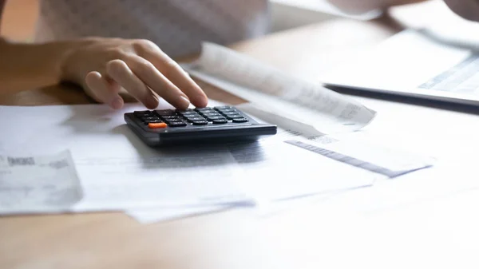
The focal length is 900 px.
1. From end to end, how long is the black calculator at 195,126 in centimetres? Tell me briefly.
Best guess, 12.6 cm.
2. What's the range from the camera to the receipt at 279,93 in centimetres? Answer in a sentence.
The depth is 96.4 cm.
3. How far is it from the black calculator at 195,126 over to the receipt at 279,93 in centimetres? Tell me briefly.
Roughly 21.5 cm in a straight line.
